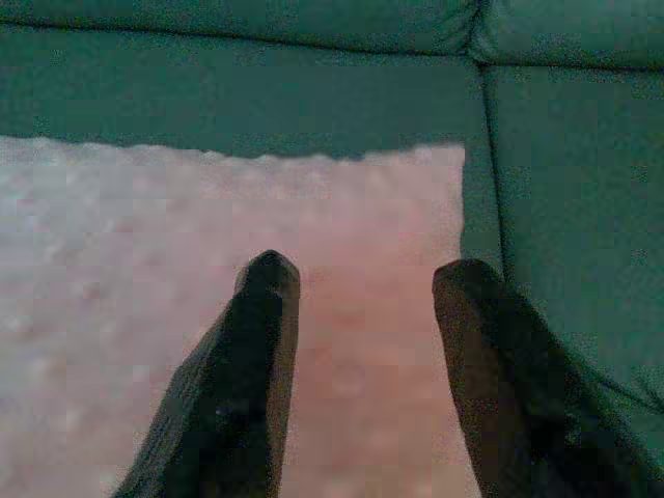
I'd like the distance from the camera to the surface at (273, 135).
27.8 cm

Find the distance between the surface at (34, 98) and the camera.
31.1 cm

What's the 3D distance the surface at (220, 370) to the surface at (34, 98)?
34.9 cm

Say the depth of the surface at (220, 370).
6.1 cm

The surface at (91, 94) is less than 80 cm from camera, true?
yep

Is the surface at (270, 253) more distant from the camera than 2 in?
yep

